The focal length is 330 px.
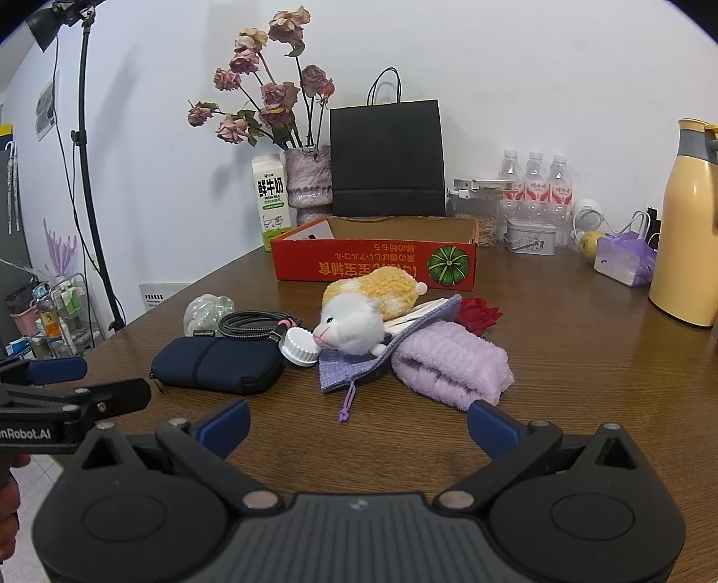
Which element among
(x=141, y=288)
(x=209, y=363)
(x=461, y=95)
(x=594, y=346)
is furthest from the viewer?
(x=141, y=288)

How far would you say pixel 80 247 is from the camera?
121.2cm

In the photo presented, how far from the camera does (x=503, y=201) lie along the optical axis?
0.670m

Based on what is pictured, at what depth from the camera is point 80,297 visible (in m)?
1.318

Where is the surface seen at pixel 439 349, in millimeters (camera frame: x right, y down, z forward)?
(61, 20, 253)

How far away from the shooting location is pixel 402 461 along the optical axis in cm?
20.8

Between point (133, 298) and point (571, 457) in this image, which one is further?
point (133, 298)

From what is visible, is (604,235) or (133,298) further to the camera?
(133,298)

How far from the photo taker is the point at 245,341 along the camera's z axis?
0.311m

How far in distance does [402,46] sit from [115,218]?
50.54 inches

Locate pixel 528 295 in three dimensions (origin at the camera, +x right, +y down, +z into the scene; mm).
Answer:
(242, -41, 438)

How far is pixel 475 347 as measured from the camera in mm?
253

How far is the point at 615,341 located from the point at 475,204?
44.0cm

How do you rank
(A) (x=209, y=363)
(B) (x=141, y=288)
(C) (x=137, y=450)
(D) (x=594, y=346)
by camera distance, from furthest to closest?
(B) (x=141, y=288) > (D) (x=594, y=346) > (A) (x=209, y=363) > (C) (x=137, y=450)

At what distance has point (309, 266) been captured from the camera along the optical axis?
1.717 feet

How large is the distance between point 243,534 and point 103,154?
1616 millimetres

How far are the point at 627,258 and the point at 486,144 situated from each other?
42.6 cm

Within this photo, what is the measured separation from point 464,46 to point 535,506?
89.4 centimetres

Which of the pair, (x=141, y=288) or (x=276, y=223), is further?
(x=141, y=288)

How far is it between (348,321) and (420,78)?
707 millimetres

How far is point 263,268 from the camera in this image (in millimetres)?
640

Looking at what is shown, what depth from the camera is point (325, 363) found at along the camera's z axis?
0.308 m

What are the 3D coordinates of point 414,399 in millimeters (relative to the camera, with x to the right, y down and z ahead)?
(44, 62, 264)
